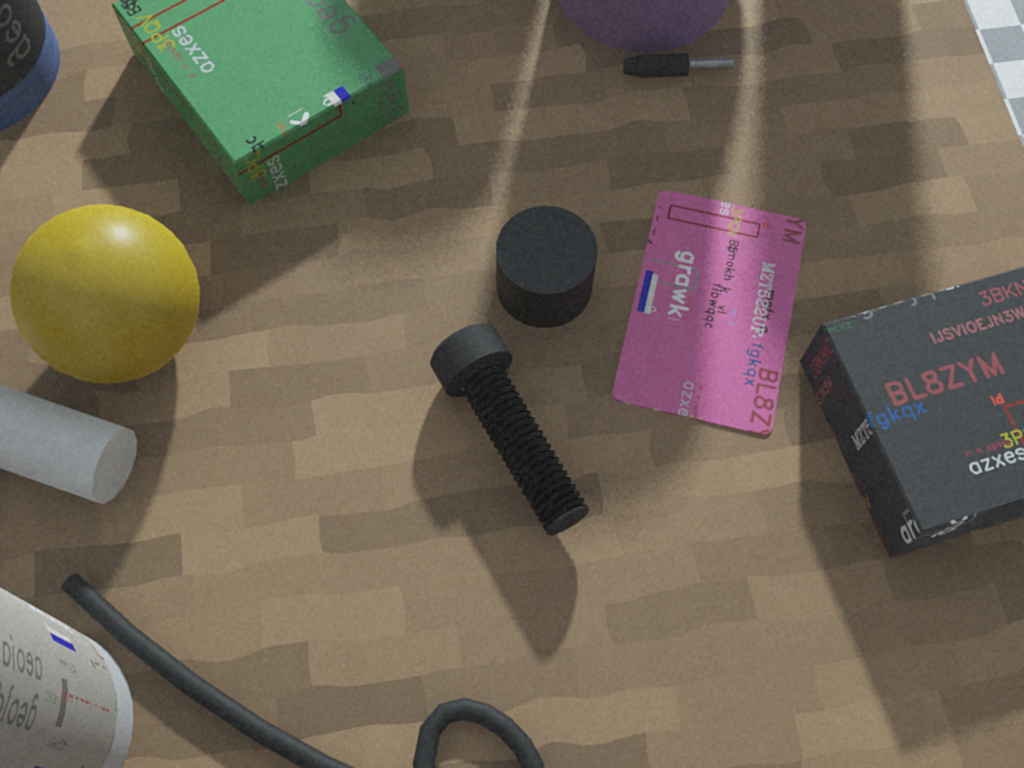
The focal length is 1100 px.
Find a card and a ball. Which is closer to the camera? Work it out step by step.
Card: pixel (712, 313), depth: about 38.2 cm
Ball: pixel (104, 294), depth: about 32.5 cm
Depths: 32.5 < 38.2
Answer: ball
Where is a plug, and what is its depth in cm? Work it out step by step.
Pixel: (671, 65)
Edges: (623, 66), (734, 63)
Span in pixels = sqrt((734 - 623)^2 + (66 - 63)^2) = 111 px
Physical span: about 4.2 cm
Depth = focal length * physical span / span in pixels = 1100 * 4.2 / 111 = 41.6 cm
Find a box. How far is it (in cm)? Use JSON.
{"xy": [267, 80], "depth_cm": 38.8}
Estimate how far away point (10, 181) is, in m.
0.403
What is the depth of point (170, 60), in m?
0.392
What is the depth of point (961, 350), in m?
0.345
